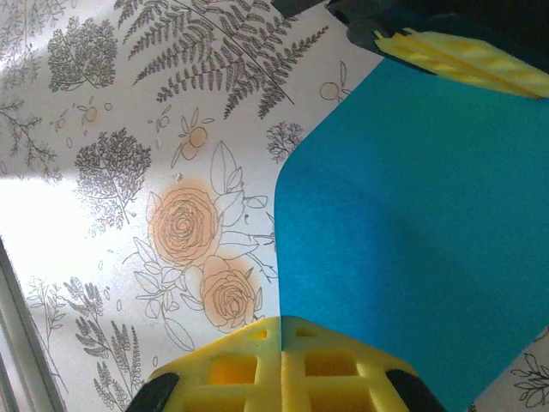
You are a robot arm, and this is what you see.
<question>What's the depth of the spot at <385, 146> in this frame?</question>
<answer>12.8 cm.</answer>
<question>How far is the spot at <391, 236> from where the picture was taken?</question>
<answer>12.3 cm.</answer>
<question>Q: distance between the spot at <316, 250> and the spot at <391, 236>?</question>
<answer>2.9 cm.</answer>
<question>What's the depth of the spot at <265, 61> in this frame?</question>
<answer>15.7 cm.</answer>
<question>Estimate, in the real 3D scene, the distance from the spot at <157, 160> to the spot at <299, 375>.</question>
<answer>14.0 cm.</answer>
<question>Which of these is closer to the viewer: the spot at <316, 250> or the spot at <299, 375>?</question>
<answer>The spot at <299, 375>.</answer>
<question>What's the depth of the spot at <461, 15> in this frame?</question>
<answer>6.6 cm.</answer>
